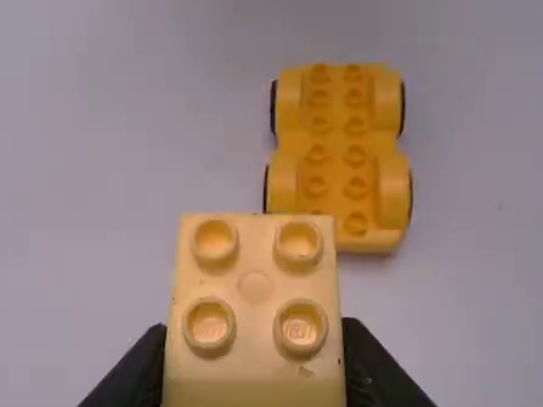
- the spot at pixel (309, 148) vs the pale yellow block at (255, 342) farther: the spot at pixel (309, 148)
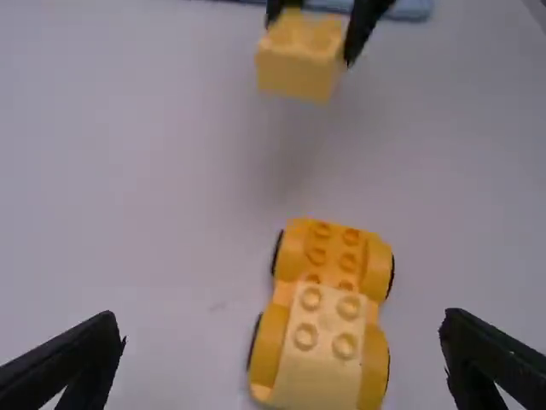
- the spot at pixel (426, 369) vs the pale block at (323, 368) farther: the spot at pixel (426, 369)
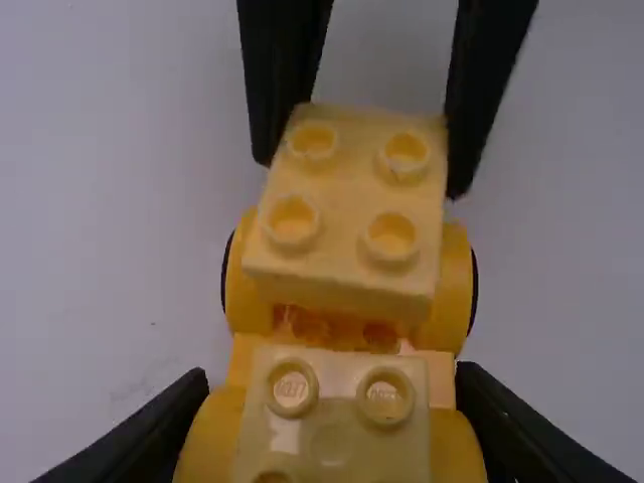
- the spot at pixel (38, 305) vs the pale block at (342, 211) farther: the spot at pixel (38, 305)
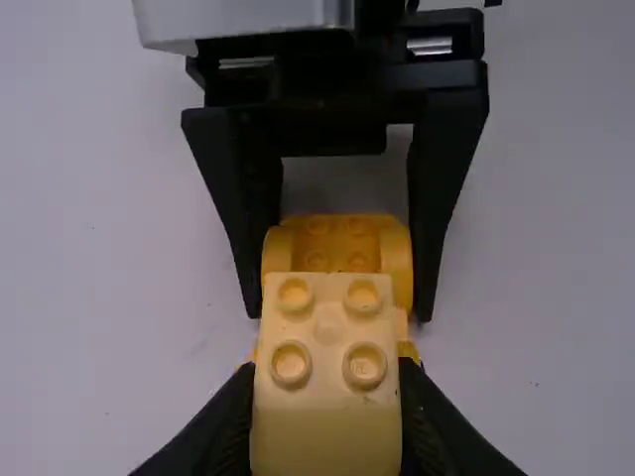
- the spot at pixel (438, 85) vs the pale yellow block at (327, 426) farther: the spot at pixel (438, 85)
